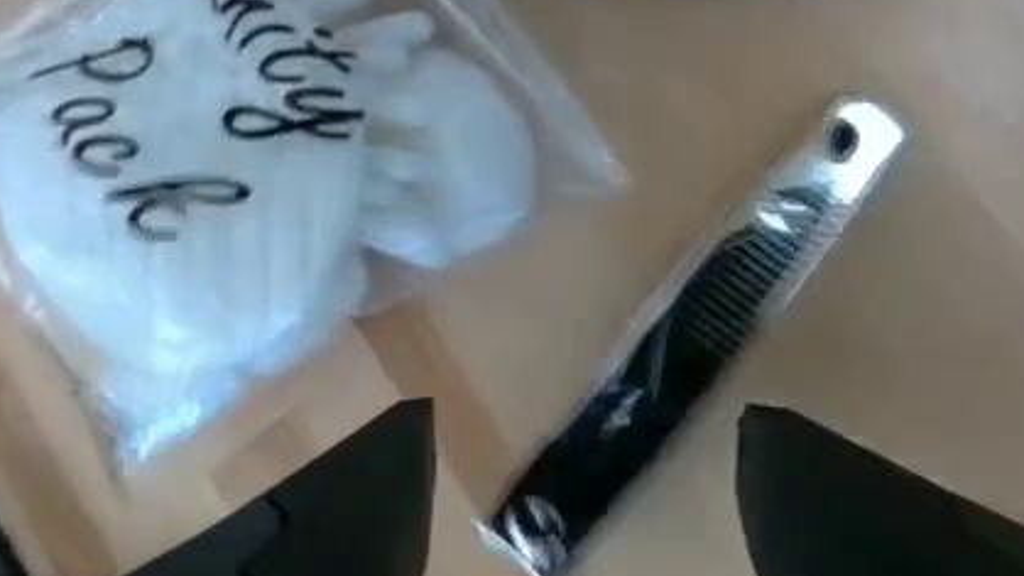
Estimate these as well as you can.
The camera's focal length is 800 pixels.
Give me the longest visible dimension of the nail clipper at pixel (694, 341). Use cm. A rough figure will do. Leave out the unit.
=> 9
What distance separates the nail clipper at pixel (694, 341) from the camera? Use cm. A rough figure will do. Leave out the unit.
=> 12
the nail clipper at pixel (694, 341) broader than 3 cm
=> no
